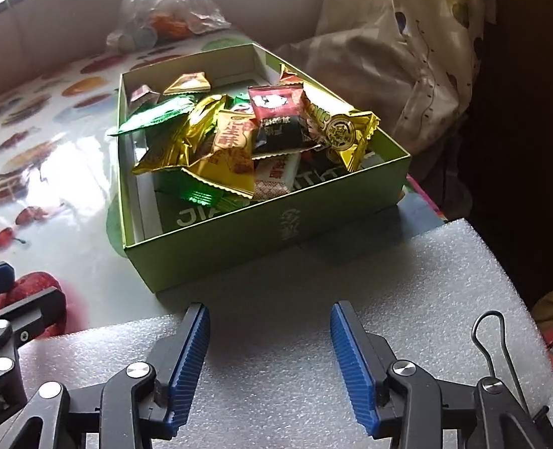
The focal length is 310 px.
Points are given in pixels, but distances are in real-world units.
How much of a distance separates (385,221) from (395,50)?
1.647 feet

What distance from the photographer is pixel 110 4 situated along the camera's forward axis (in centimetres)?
45.6

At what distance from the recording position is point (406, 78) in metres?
0.517

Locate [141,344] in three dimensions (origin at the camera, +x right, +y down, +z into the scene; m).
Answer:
(-0.058, 0.052, 0.117)

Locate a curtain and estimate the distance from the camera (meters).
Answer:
(410, 14), 0.426 meters

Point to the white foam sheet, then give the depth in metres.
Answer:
(294,391), 0.108 metres

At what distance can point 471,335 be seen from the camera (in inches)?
4.09

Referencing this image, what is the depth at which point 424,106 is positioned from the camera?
49.6cm

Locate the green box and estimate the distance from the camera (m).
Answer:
(269, 235), 0.144 m

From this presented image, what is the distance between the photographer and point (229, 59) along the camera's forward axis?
298 mm

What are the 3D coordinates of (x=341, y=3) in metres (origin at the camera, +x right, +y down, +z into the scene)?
(0.152, -0.504, 0.561)

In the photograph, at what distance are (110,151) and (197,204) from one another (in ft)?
0.375

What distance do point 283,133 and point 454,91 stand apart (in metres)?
0.483

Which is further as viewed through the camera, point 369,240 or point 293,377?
point 369,240

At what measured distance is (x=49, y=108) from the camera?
317 millimetres

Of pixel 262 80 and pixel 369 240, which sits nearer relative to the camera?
pixel 369 240

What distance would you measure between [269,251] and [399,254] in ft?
0.216

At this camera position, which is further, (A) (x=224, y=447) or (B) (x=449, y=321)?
(B) (x=449, y=321)

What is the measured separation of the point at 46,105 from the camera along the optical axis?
1.073 feet

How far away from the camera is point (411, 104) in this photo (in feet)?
1.663
